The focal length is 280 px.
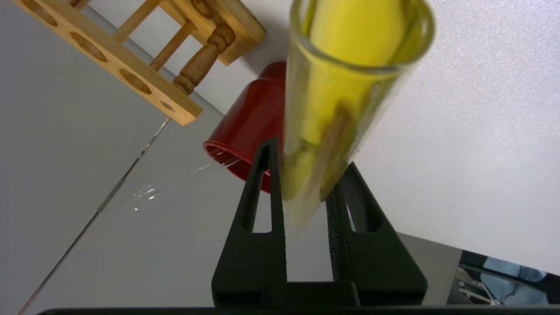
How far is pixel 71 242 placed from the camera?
12.89 inches

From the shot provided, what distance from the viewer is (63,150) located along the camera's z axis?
1.055 ft

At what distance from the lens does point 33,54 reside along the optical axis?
306 millimetres

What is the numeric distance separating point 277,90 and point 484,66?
0.127 metres

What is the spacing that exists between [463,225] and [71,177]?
458 millimetres

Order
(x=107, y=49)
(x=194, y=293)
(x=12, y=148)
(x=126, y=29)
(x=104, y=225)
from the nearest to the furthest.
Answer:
(x=107, y=49), (x=126, y=29), (x=12, y=148), (x=104, y=225), (x=194, y=293)

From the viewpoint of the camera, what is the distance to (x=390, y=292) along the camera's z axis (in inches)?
2.58

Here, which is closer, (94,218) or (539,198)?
(539,198)

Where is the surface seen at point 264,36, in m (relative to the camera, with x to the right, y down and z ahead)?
(-0.010, -0.091, 0.214)

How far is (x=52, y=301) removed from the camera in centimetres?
32.0

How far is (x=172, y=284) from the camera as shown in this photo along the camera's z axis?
387 mm

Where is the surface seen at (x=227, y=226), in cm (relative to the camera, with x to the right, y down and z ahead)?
(-7.5, 10.8, 42.8)

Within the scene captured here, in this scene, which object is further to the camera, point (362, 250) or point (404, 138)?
point (404, 138)

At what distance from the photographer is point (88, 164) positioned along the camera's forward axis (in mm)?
334

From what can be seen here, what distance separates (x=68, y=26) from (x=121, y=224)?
271mm

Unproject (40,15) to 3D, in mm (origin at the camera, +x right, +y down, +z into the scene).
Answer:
(-132, -78, 157)

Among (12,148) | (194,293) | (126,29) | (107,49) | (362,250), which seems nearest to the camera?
(362,250)

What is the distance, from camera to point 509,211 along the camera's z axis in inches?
9.76

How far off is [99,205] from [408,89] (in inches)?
14.04

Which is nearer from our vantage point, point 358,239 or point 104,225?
point 358,239

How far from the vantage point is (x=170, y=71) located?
1.212 ft

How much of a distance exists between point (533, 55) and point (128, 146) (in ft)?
1.255

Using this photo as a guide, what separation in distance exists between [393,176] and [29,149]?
1.310 feet
